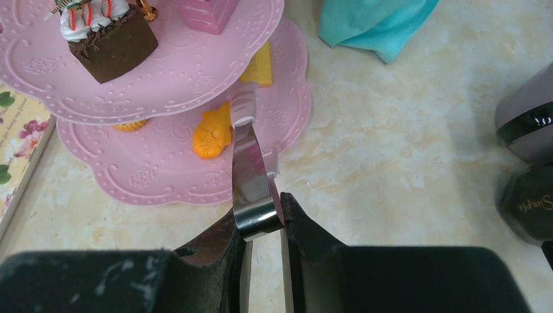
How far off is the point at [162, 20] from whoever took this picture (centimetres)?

21 cm.

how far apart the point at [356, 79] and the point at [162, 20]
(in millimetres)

198 mm.

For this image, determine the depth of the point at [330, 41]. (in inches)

12 in.

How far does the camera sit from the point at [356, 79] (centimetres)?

31 cm.

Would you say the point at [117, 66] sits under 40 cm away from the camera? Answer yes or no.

Yes.

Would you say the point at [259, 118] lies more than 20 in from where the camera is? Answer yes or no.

No.

